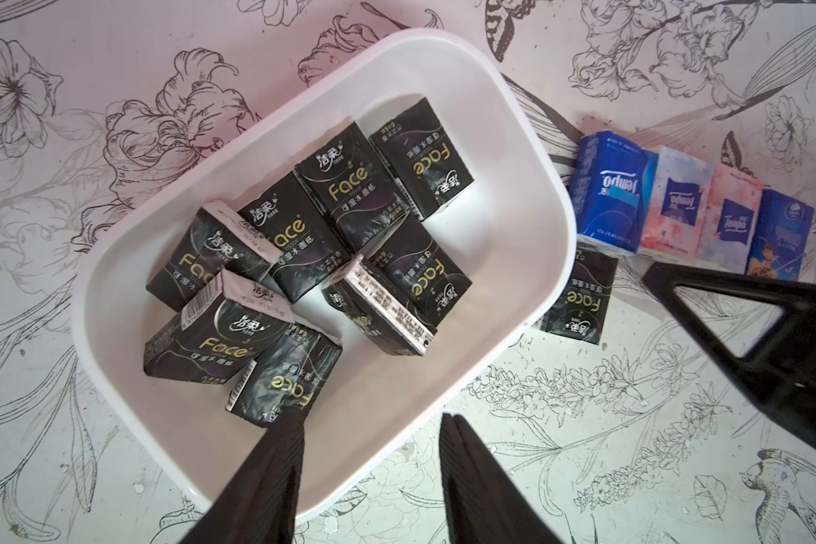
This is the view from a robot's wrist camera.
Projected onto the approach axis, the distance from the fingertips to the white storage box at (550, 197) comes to 118 mm.
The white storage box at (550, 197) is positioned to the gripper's right.
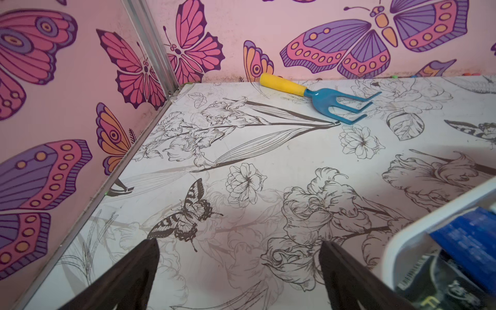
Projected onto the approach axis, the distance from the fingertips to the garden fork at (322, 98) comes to 253 mm.
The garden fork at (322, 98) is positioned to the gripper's right.
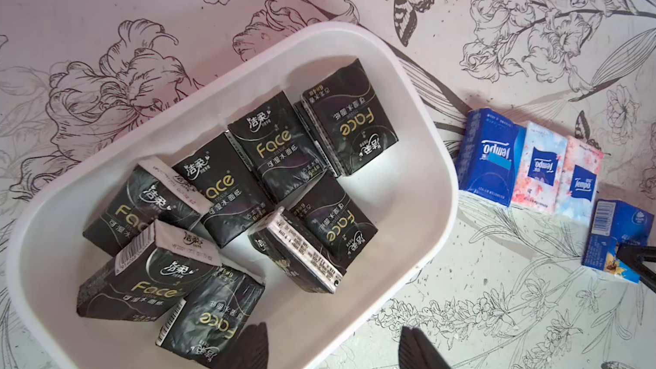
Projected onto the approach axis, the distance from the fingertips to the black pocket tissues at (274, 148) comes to 132 mm.
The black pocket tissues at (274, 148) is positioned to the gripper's left.
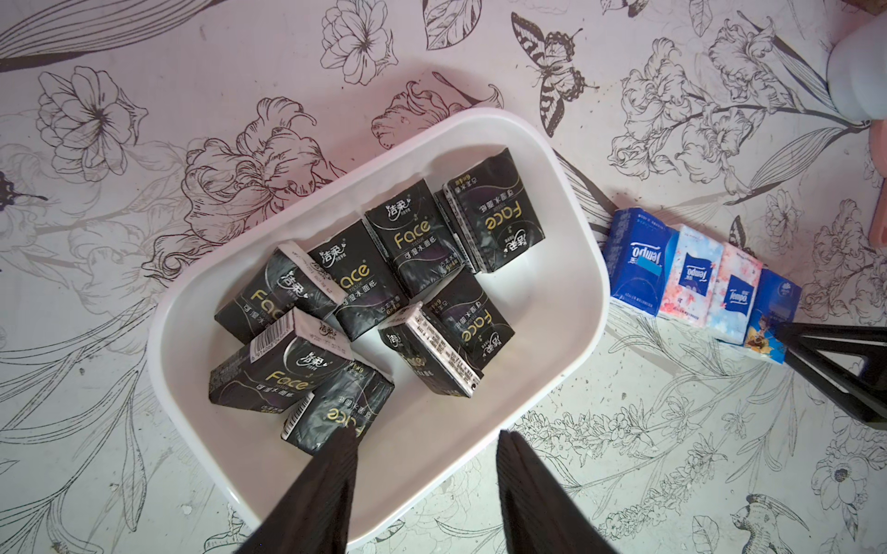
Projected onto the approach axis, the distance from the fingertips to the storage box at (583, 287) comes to 123 mm.
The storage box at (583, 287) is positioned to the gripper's right.
